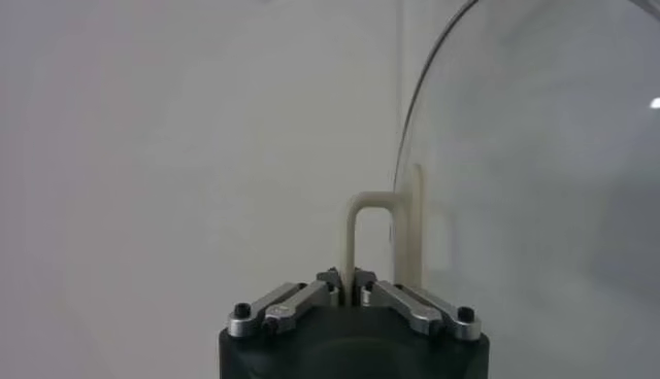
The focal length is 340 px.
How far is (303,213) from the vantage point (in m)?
0.560

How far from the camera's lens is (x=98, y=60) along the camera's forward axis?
0.536 m

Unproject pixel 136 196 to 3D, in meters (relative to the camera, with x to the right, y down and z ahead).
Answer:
(-0.320, 0.009, 0.554)

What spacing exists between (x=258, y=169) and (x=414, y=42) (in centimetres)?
31.3

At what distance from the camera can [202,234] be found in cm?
56.0

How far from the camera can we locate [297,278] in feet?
1.864

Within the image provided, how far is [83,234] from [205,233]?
204 mm

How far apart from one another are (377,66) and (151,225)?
45.2 cm

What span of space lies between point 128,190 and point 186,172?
0.329 ft

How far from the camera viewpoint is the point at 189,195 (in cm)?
55.5

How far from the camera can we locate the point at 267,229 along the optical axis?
22.10 inches

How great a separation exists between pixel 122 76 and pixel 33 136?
0.175 metres

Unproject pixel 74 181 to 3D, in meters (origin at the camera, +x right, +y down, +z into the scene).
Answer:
(-0.421, -0.015, 0.550)

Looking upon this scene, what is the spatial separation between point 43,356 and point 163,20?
0.598m

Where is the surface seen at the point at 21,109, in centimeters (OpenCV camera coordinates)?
(-49.7, -13.0, 53.8)

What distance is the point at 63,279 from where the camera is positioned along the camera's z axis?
1.845 feet

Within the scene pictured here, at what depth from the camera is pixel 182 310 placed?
1.869 feet

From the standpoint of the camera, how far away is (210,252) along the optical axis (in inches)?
22.16
